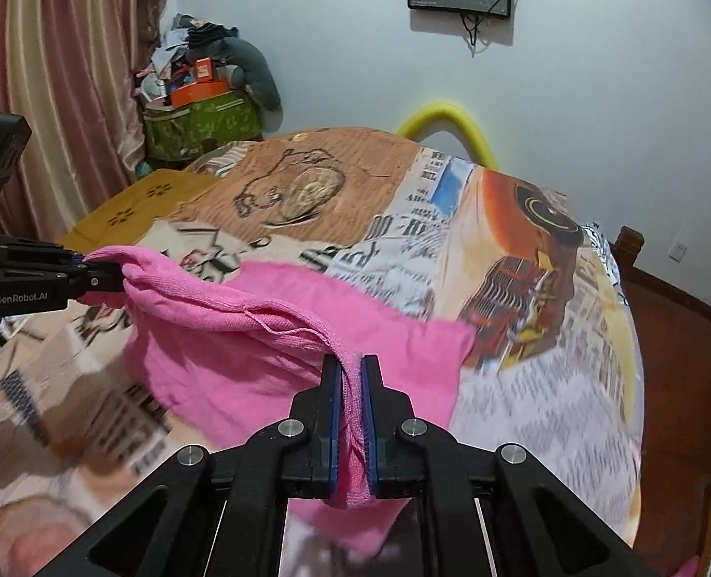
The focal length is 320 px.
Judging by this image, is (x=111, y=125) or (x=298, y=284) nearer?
(x=298, y=284)

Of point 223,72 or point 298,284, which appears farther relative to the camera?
point 223,72

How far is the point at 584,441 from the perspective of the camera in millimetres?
172

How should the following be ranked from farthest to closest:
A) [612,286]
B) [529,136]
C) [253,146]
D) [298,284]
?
[529,136]
[253,146]
[612,286]
[298,284]

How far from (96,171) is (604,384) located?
1.949 m

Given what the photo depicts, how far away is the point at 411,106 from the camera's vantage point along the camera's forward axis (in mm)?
1208

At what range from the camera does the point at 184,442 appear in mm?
191

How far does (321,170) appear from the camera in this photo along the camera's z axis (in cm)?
58.6

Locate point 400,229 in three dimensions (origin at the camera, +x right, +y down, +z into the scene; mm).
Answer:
(59, -77, 414)

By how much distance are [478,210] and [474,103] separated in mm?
889

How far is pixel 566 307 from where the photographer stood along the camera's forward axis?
332 mm

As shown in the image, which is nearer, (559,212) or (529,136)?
(559,212)

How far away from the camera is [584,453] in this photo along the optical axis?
165 millimetres

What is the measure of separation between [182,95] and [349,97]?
2.593 feet

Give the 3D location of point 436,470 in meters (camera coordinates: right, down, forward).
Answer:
(0.018, 0.041, 0.062)

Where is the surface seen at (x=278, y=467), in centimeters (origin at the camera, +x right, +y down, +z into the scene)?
(-1.8, 4.1, 6.4)

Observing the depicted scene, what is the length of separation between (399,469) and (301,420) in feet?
0.099

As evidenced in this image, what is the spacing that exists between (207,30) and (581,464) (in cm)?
185.0

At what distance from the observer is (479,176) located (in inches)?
21.63

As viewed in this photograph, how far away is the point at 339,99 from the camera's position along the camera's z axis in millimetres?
1325

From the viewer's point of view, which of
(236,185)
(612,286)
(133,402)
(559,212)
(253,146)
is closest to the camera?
(133,402)

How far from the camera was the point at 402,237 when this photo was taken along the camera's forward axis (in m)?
0.394

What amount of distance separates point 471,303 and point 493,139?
115.7cm
